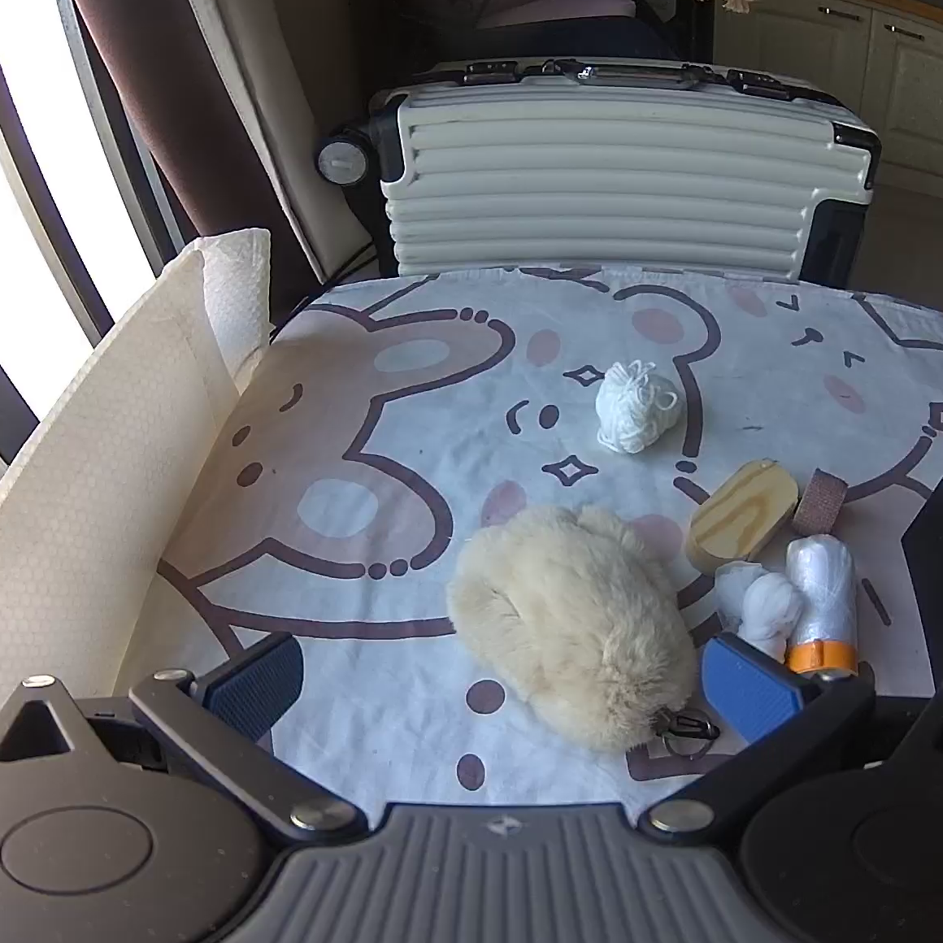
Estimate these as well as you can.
1. If the cream fluffy keychain toy and the wooden oval block at column 741, row 525 were packed in a box in reverse order from how the photo shows them, which side would the cream fluffy keychain toy be on, left or right?
right
2. If the cream fluffy keychain toy slides right in the image, does the sideways gap between it and the brown tape roll get smaller?
yes
3. If the brown tape roll and the white yarn ball swapped places, which way would the white yarn ball have to move across the image, right or left?
right
4. If the robot collected items in top-down order as shown in the photo, which of the white yarn ball or the cream fluffy keychain toy would be collected later?
the cream fluffy keychain toy
